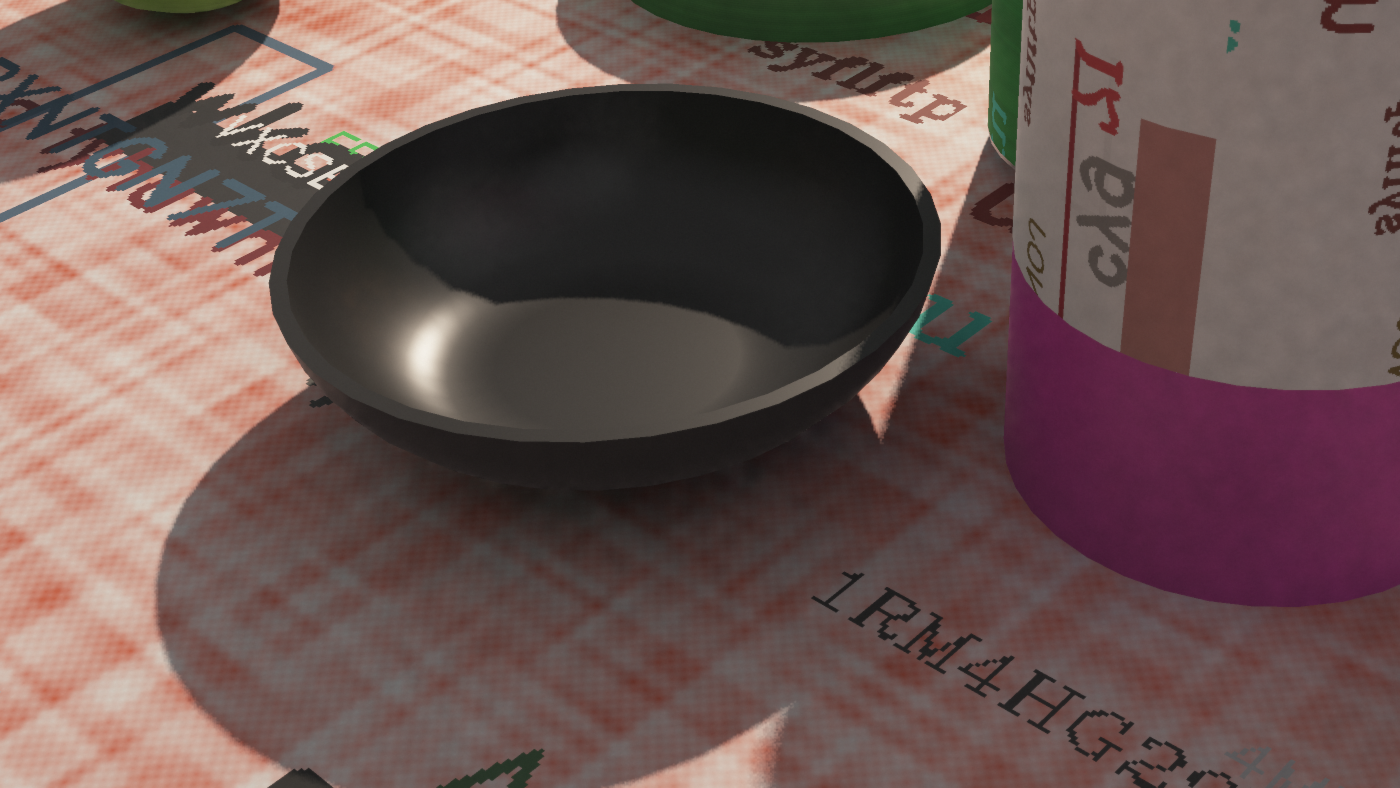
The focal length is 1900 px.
the point at 68,769 to the bowl at 607,282 dist: 14 centimeters
the bowl at 607,282 z distance from camera: 36 centimeters
the point at 193,268 or the point at 175,496 in front: the point at 175,496
the point at 68,769 camera depth: 27 centimeters
nearer to lens (the point at 694,239 / the point at 326,366): the point at 326,366
